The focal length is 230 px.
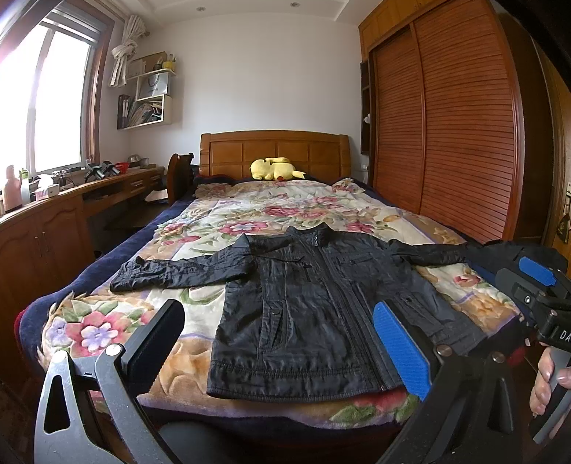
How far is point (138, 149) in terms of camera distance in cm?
189.2

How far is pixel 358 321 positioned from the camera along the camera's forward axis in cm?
40.1

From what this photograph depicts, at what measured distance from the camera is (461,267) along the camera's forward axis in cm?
57.9

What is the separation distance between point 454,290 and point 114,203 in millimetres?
1845

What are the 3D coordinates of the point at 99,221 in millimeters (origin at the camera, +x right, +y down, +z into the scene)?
(-1231, -86, 1136)

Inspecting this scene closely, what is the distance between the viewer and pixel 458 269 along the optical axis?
577 millimetres

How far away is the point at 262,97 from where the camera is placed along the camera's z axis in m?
1.901

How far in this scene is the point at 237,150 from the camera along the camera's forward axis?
198.1 cm

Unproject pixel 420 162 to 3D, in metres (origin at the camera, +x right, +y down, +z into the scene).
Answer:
(0.835, -0.438, 1.182)

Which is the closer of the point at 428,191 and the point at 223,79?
the point at 428,191

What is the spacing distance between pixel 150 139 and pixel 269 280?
7.116 ft

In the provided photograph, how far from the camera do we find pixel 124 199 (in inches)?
53.09

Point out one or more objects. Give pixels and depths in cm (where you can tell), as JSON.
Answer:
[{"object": "long desk", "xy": [46, 220]}, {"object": "slatted wardrobe", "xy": [449, 139], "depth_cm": 88.7}, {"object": "wooden bed", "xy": [273, 147], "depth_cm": 201.2}, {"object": "yellow plush toy", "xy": [275, 169], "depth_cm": 187.2}, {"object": "black jacket", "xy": [313, 315], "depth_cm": 40.5}, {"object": "floral blanket", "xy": [225, 220], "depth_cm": 105.9}]

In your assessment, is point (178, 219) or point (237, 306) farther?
point (178, 219)

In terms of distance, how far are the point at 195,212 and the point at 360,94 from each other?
1.998 meters

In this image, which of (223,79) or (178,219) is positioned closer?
(178,219)

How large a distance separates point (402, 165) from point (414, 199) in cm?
27.7

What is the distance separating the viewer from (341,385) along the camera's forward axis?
259mm
